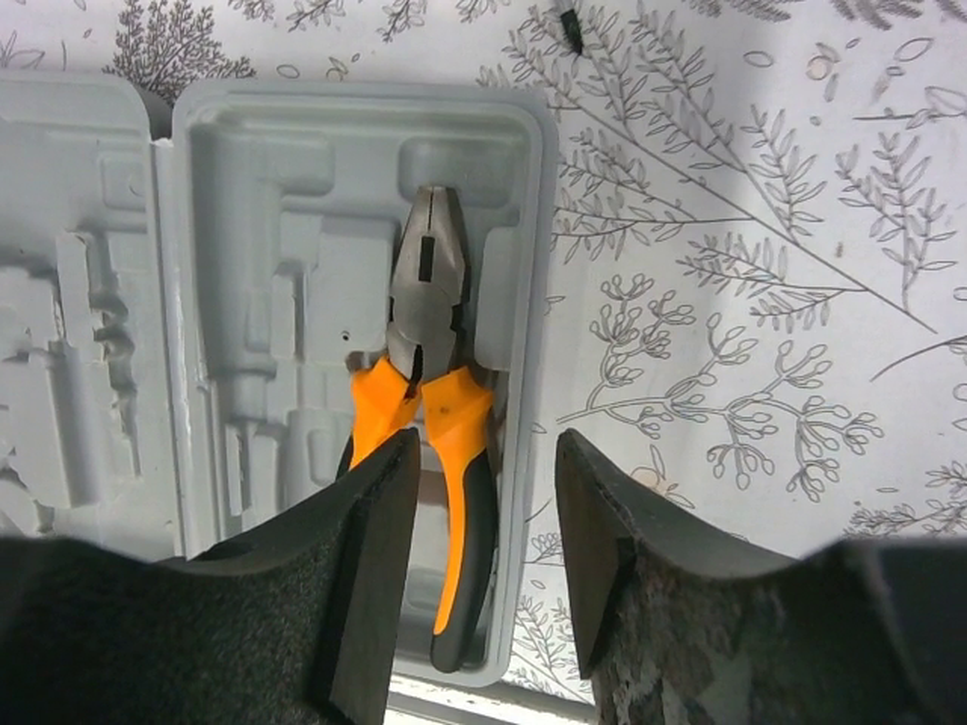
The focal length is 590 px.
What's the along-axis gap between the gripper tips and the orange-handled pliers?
about 3.8 cm
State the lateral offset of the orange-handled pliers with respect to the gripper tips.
2.2 cm left
